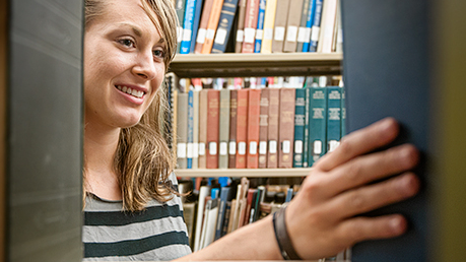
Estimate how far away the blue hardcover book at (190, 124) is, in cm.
156.4
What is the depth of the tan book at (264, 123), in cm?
153.7
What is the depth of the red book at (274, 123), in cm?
153.3
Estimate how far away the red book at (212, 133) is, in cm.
155.9
